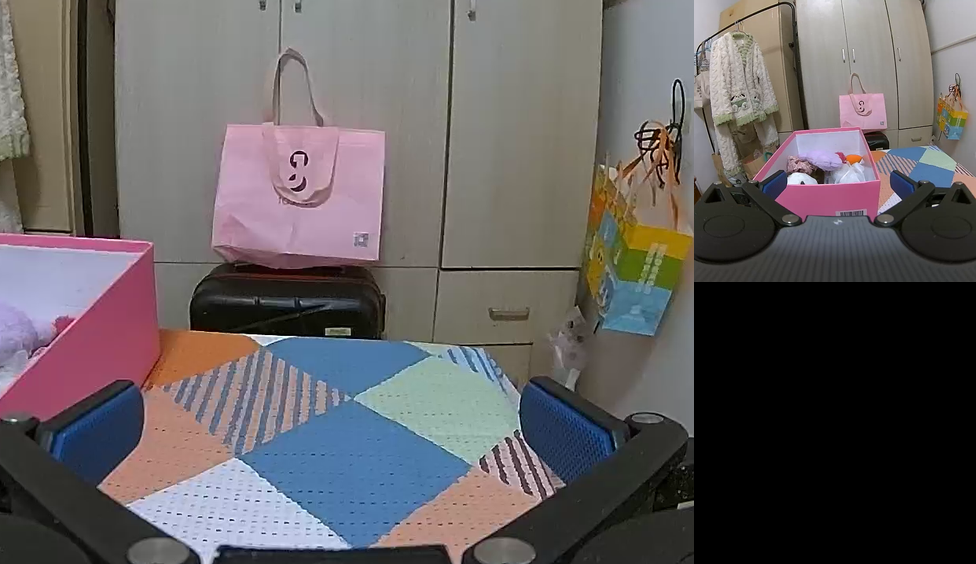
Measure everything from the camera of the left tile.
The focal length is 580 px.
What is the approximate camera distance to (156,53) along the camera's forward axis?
42.80 inches

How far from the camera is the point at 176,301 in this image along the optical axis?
1.266 meters

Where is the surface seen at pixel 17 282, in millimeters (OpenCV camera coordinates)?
(-316, 4, 501)

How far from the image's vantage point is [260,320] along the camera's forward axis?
41.25 inches

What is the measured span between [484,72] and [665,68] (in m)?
0.380

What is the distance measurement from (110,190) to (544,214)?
1010mm

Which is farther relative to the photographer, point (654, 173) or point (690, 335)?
point (654, 173)

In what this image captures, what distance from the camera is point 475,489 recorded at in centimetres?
37.2

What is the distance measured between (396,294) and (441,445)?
0.871m

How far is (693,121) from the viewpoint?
0.810 meters

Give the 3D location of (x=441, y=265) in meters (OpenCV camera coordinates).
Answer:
(0.206, -0.035, 1.272)

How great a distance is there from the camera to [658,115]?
3.072ft

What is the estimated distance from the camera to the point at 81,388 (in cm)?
34.0

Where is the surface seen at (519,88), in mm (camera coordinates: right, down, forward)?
(366, -404, 1149)

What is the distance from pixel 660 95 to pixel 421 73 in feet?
1.574

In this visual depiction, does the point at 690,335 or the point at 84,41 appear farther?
the point at 84,41

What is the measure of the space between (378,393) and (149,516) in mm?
230

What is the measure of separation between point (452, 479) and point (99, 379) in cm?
25.0

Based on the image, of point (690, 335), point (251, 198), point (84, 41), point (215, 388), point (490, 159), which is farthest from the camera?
point (490, 159)

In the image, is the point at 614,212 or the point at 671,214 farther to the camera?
the point at 614,212

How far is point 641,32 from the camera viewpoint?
39.06 inches

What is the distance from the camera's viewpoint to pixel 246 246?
1072 mm

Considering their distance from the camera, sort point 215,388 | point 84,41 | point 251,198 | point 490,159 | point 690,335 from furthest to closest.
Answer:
1. point 490,159
2. point 251,198
3. point 84,41
4. point 690,335
5. point 215,388
